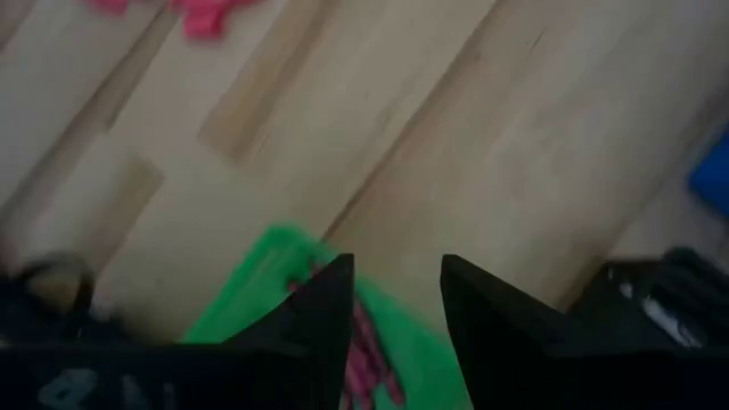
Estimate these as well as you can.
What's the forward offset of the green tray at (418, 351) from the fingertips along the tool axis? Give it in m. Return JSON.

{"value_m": 0.079}

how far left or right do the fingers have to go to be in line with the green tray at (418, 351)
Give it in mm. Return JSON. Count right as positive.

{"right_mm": 20}

